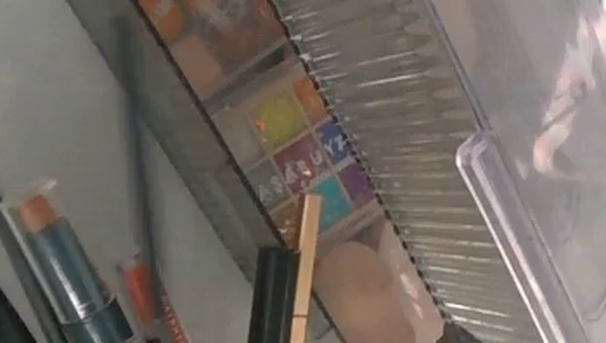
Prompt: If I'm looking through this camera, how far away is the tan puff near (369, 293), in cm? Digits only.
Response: 29.5

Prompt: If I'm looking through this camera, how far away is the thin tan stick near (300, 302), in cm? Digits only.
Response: 23.7

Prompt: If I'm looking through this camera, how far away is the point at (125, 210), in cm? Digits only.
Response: 27.7

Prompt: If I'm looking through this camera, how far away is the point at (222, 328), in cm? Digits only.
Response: 29.7

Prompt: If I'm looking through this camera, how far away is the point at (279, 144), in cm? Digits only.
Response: 28.2

